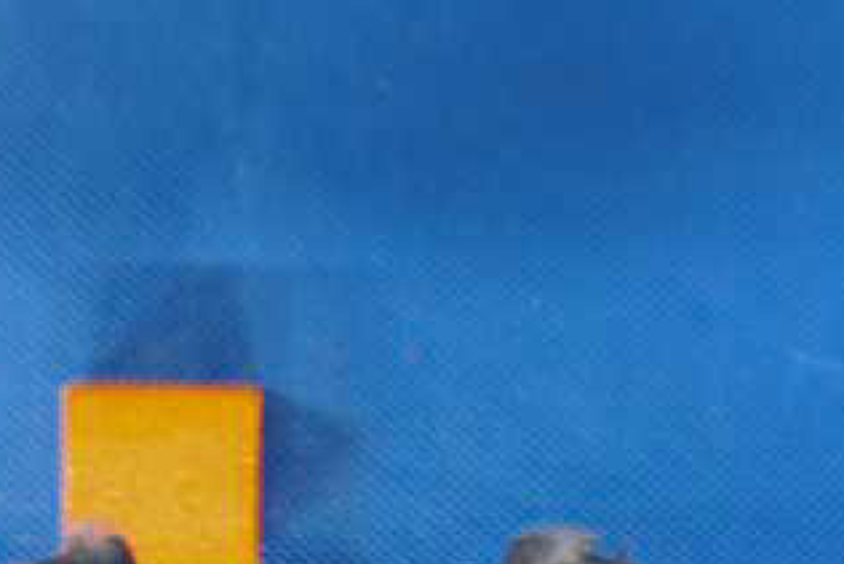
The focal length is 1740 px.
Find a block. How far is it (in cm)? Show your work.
Location: (164, 458)
Endpoints: (65, 481), (260, 481)
Apparent size = 260 - 65 = 195 px
Physical size ≈ 2.5 cm
Distance from the camera = focal length · physical size / apparent size = 1740 · 2.5 / 195 = 22.3 cm
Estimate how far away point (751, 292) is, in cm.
25.0
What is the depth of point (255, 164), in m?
0.247
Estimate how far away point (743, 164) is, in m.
0.249
